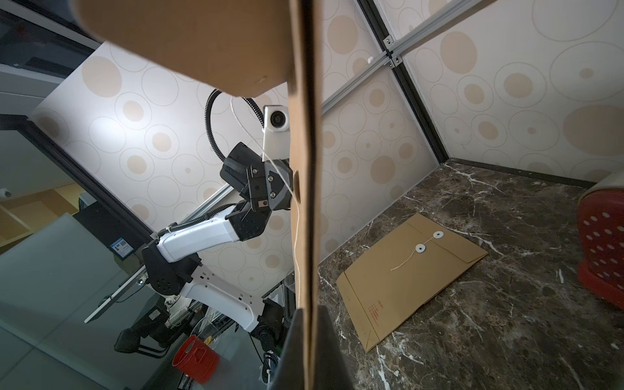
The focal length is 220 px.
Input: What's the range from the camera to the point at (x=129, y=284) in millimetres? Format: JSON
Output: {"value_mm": 844}
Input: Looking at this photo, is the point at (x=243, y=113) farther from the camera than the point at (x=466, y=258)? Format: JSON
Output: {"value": true}
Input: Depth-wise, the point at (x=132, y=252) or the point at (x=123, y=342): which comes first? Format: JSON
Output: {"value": "point at (x=132, y=252)"}
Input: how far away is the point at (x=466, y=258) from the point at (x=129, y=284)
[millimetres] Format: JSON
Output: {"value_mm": 1129}
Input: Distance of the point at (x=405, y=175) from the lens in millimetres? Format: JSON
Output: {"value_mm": 880}
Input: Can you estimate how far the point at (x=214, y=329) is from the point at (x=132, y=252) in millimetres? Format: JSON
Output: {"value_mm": 458}
